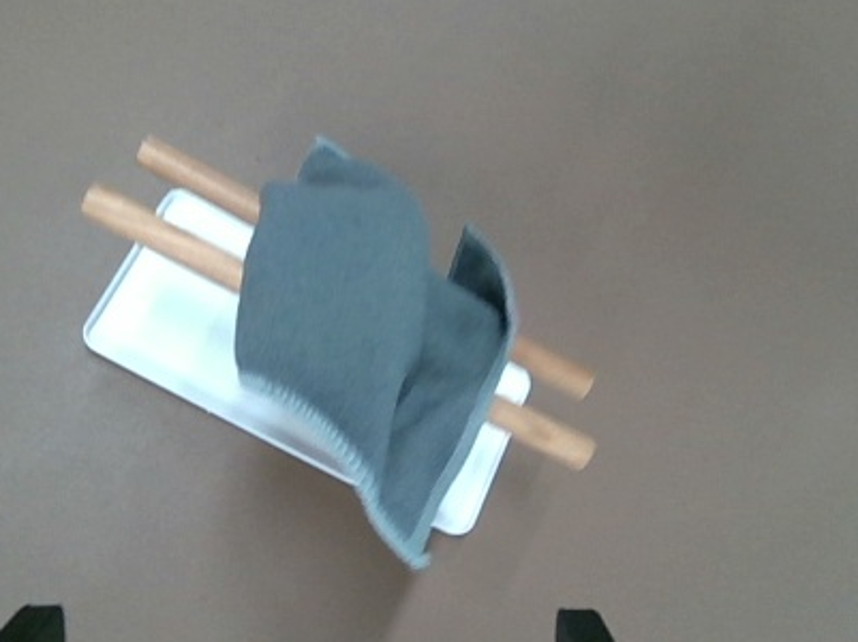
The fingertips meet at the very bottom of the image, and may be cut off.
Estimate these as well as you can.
In this image, how far are the gripper's fingertips from the towel at pixel (x=384, y=349) in centimeters?

17.4

